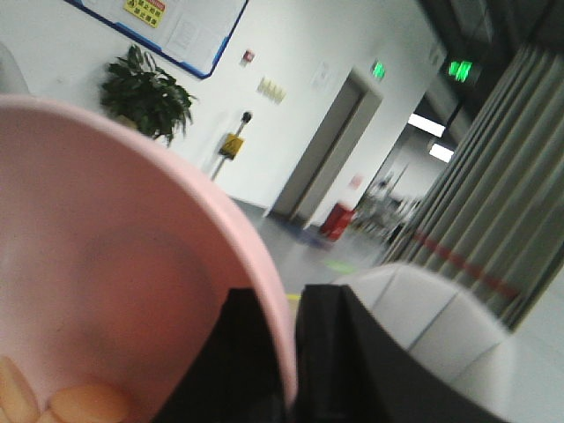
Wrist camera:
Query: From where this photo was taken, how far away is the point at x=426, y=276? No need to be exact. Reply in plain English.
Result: Its depth is about 1150 mm.
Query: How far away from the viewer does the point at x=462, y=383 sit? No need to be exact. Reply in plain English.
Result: Estimated at 966 mm.
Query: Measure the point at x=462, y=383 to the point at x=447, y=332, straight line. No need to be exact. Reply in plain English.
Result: I'd say 127 mm.
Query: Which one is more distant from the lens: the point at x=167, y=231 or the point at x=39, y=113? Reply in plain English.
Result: That would be the point at x=167, y=231.
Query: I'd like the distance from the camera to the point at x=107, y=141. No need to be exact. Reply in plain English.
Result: It's roughly 111 mm from the lens.
